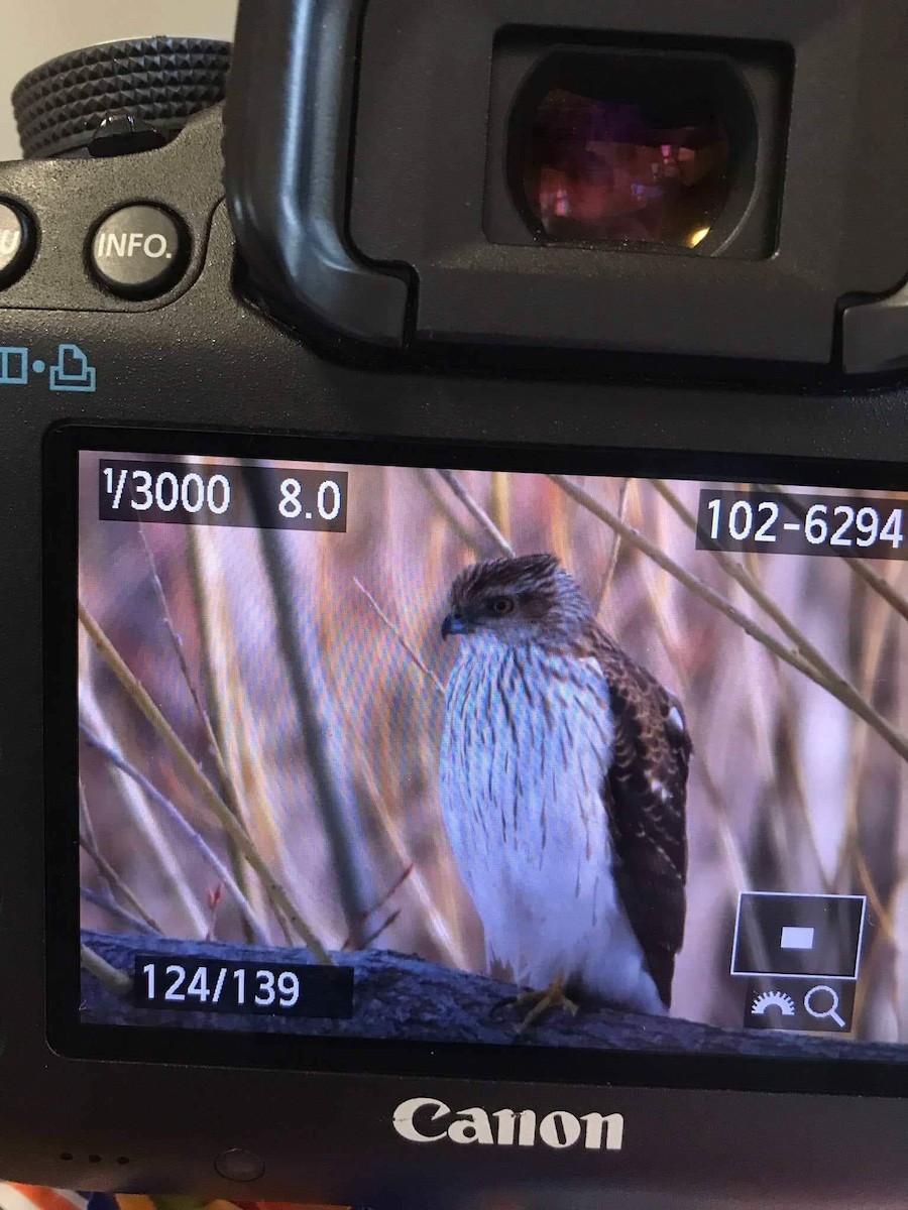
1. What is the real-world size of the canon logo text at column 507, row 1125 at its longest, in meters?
0.020 m.
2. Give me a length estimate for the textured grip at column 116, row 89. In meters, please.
0.018 m.
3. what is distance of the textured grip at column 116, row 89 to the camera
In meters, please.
0.127 m.
